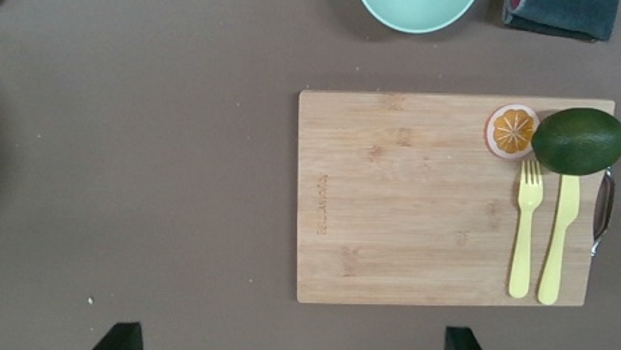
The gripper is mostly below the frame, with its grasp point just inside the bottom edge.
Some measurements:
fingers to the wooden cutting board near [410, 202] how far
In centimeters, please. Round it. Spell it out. forty-one centimetres
